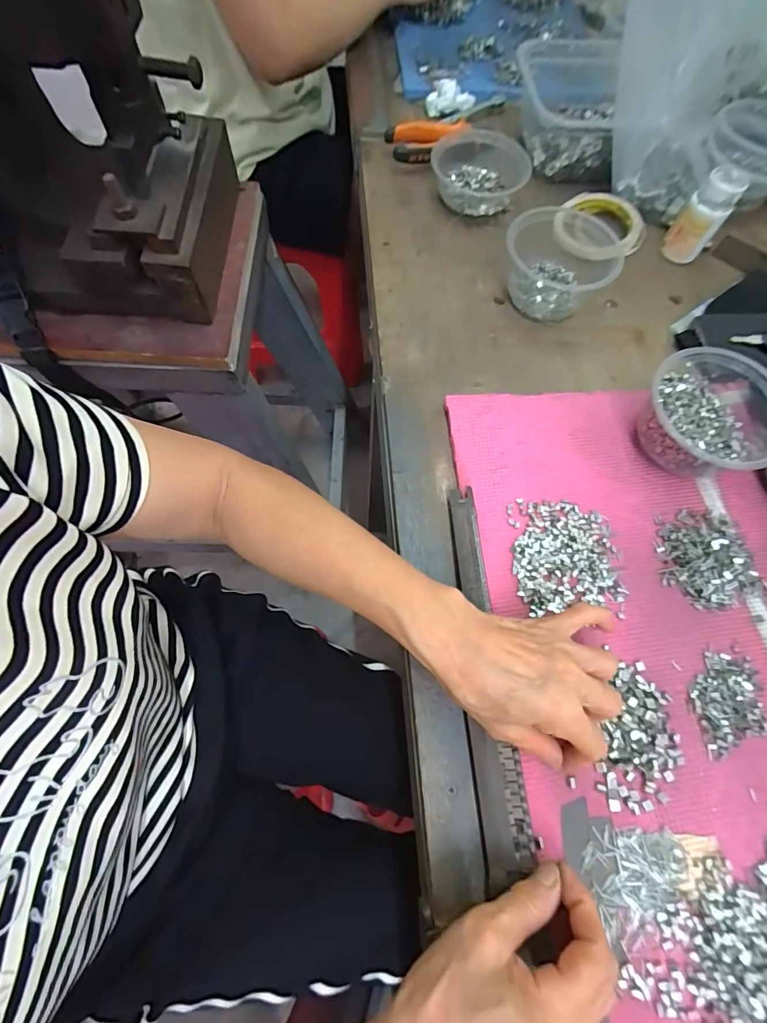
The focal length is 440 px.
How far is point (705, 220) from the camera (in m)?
0.47
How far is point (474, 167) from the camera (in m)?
0.51
